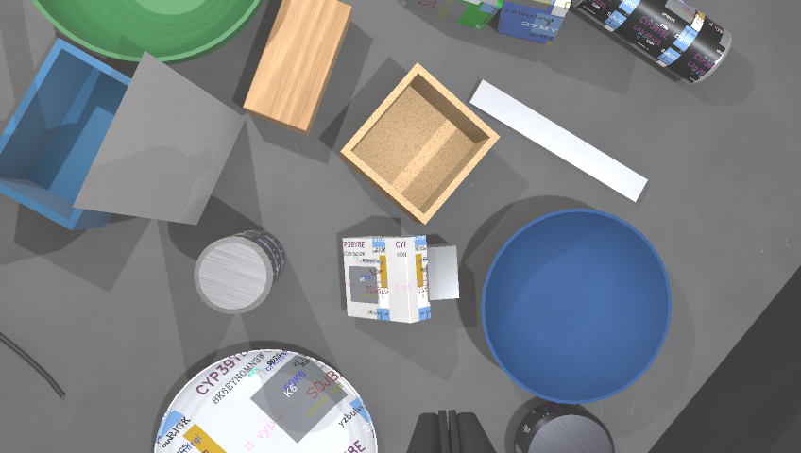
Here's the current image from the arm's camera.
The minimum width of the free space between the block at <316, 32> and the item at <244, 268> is 9cm.
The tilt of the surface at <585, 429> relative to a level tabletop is 0 deg.
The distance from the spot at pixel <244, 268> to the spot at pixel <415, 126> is 22cm.
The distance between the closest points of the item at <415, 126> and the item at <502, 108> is 2cm.
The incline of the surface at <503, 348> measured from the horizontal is 56 deg.
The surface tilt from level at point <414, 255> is 41 deg.
